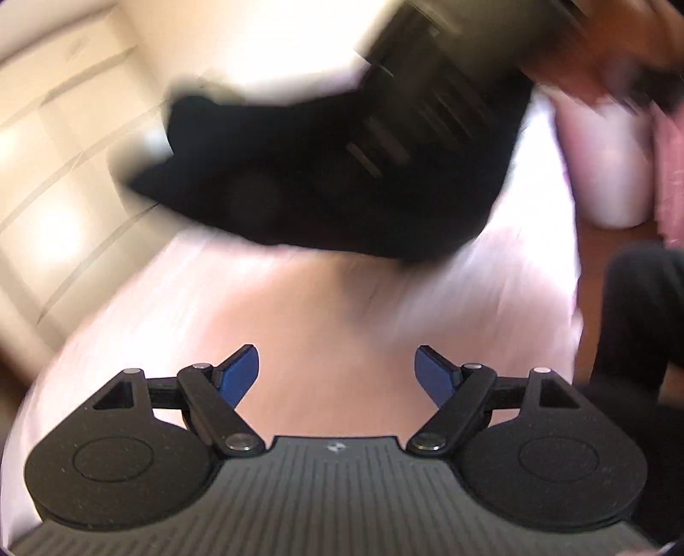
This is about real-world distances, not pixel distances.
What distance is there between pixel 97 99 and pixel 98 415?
255.6 cm

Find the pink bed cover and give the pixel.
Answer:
(325, 308)

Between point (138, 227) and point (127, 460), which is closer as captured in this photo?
point (127, 460)

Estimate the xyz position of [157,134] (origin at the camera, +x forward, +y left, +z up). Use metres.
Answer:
(1.984, 1.343, 1.037)

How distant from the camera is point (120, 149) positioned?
177.2 cm

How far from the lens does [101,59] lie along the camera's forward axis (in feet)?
4.87

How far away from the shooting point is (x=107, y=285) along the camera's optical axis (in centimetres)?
175.8

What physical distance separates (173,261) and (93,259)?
1.23 meters

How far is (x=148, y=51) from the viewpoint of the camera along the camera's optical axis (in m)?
1.68

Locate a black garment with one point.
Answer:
(333, 184)

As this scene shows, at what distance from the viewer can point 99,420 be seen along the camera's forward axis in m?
0.06

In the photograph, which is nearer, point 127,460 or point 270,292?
point 127,460

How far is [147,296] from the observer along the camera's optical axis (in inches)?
34.53

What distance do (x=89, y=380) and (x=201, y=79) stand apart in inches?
75.40

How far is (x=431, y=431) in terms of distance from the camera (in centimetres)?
6.3

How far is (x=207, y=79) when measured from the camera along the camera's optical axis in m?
1.69

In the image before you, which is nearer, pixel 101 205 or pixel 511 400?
pixel 511 400

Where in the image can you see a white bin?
[611,171]

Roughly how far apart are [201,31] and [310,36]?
796 millimetres

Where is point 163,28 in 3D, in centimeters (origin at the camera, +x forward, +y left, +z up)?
(149.0, 120.4, 169.1)
